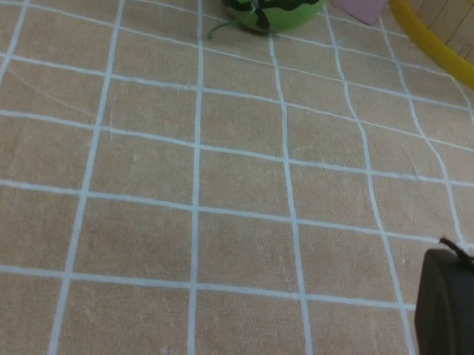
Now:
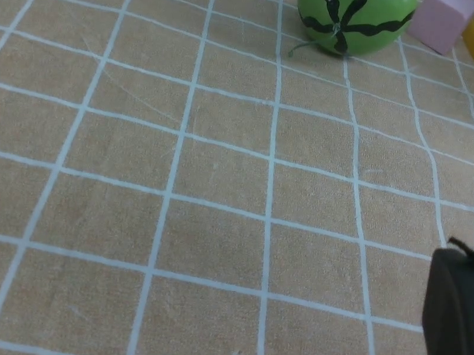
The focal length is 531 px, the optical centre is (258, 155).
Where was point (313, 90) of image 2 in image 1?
[237, 71]
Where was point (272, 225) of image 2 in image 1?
[200, 213]
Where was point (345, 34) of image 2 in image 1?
[265, 10]
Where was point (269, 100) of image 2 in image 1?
[191, 85]
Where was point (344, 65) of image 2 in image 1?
[270, 42]
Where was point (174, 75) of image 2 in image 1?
[87, 66]
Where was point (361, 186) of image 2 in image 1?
[291, 164]
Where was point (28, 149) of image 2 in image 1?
out of view
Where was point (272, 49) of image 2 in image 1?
[193, 31]
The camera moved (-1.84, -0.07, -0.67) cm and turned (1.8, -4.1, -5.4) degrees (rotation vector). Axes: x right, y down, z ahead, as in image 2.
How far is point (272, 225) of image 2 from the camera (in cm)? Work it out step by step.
In image 1: (200, 213)
Lens distortion: small
With the camera's turn undone = (200, 213) rotated by (-1.8, 4.1, 5.4) degrees = (232, 226)
Disparity in x = 232 - 272 = -40 px
Pixels from centre = 232 - 258 = -26 px
Depth = (focal length * move right - pixels from centre * move ahead) / disparity = (531 * (-1.84) - (-26) * (-0.67)) / (-40) = (-977.04 - 17.42) / (-40) = -994.46 / (-40) = 24.9 cm
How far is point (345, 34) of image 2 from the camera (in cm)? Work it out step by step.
In image 1: (265, 10)
Lens distortion: small
With the camera's turn undone = (265, 10) rotated by (-1.8, 4.1, 5.4) degrees = (316, 30)
Disparity in x = 316 - 345 = -29 px
Pixels from centre = 316 - 258 = 58 px
Depth = (focal length * move right - pixels from centre * move ahead) / disparity = (531 * (-1.84) - 58 * (-0.67)) / (-29) = (-977.04 - (-38.86)) / (-29) = -938.18 / (-29) = 32.4 cm
